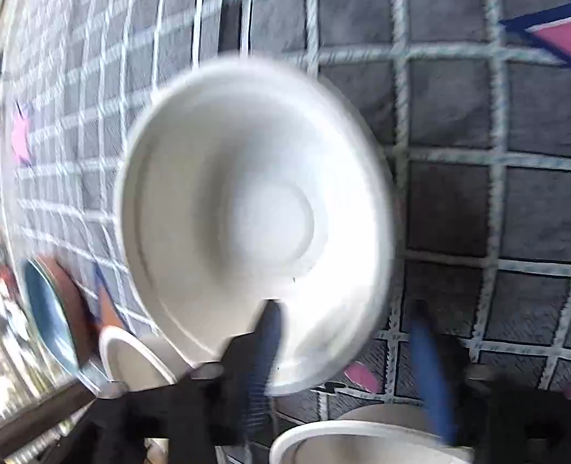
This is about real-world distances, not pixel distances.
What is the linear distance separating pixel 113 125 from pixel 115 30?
0.069 meters

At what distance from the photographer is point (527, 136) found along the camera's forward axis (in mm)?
86

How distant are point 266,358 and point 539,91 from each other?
12.2 centimetres

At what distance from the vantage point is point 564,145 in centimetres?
8.0

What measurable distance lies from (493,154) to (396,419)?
10.8 centimetres

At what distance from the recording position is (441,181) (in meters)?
0.106

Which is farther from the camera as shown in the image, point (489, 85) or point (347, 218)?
point (347, 218)

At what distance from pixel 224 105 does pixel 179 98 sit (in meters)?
0.016

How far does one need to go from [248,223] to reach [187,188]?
3.1 centimetres

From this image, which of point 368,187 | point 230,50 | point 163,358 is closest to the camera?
point 368,187

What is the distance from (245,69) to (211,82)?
0.015m

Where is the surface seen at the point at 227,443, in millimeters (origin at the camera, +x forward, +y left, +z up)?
(61, 14, -45)

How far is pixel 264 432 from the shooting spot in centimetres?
19.5

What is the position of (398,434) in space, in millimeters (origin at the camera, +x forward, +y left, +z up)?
(103, -38, -76)

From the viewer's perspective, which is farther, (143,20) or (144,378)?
(144,378)

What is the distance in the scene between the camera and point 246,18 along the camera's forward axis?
0.130m

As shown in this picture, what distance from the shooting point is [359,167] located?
78mm

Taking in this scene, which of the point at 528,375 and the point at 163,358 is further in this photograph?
the point at 163,358

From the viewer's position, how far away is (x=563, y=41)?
70 millimetres

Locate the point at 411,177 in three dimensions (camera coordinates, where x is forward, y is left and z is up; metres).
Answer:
(0.112, -0.044, 0.019)

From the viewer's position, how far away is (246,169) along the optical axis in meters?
0.140

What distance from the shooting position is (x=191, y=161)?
0.439 ft

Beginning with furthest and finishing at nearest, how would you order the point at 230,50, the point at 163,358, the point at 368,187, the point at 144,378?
1. the point at 144,378
2. the point at 163,358
3. the point at 230,50
4. the point at 368,187
